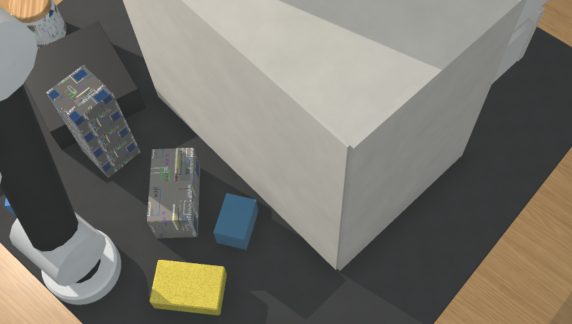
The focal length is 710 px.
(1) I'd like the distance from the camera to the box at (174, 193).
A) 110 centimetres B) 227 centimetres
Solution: A) 110 centimetres
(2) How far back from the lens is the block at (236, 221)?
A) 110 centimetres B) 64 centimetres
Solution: A) 110 centimetres
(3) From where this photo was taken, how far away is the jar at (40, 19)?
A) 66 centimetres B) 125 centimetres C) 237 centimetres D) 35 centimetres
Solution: B) 125 centimetres
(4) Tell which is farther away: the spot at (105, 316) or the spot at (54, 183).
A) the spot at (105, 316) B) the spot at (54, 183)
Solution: A) the spot at (105, 316)
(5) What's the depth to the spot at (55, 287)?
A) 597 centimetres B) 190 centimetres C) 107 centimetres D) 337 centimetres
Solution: C) 107 centimetres
